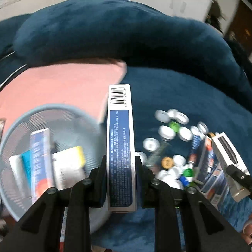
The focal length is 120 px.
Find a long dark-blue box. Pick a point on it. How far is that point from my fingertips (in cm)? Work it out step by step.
Where the fingertips would meet: at (122, 160), depth ≈ 13.1 cm
Long dark-blue box: at (120, 135), depth ≈ 11.3 cm
Forward = object depth - fingertip depth = 11.3 - 13.1 = -1.8 cm
Right of the fingertips ≈ -0.2 cm
Down from the fingertips ≈ -2.9 cm
Total distance = sqrt(forward^2 + right^2 + down^2) = sqrt((-1.8)^2 + (-0.2)^2 + (-2.9)^2) = 3.4 cm
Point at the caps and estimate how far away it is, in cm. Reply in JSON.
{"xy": [166, 131], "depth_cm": 27.9}
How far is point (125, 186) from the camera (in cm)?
9.1
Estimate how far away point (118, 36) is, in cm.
32.4
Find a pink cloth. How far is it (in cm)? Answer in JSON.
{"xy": [55, 83], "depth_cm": 34.4}
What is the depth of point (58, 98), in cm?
31.0
